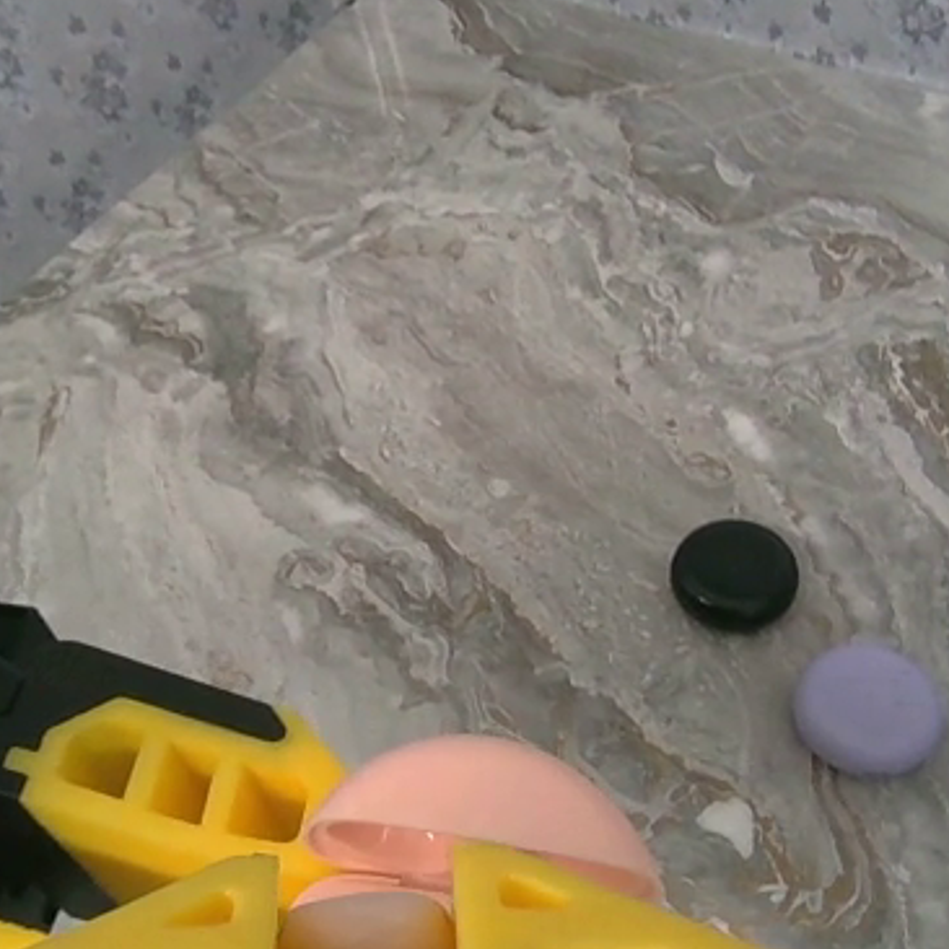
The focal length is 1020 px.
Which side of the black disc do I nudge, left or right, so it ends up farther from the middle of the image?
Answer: left
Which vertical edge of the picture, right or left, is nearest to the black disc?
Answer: right
